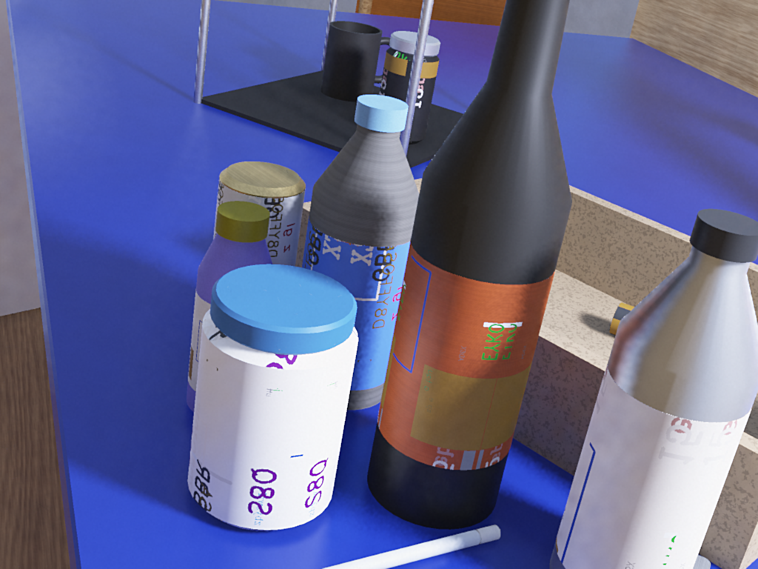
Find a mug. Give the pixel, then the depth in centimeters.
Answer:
(351, 60), 125.9 centimeters

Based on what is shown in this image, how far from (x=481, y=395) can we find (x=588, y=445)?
0.192 feet

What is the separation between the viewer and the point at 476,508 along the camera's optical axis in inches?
22.05

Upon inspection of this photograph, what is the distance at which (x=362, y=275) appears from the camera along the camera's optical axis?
609 millimetres

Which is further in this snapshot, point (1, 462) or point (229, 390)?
point (1, 462)

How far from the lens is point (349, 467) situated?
1.956ft

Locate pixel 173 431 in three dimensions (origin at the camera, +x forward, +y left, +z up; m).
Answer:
(0.601, 0.121, -0.086)

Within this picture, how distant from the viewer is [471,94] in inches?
56.36

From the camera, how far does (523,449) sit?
2.108ft

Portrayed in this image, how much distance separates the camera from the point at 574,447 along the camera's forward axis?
62.0cm

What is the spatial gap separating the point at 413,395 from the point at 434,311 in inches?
2.00

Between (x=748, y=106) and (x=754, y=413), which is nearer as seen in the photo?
(x=754, y=413)

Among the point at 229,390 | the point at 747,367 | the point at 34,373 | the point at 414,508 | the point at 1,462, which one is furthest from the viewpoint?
the point at 34,373

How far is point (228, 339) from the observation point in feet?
1.619

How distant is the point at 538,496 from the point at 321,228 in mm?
203

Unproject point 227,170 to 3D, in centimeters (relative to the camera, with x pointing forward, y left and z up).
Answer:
(62.3, 9.2, 6.9)

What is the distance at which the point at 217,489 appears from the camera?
522 mm

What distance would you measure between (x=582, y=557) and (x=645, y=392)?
0.100m
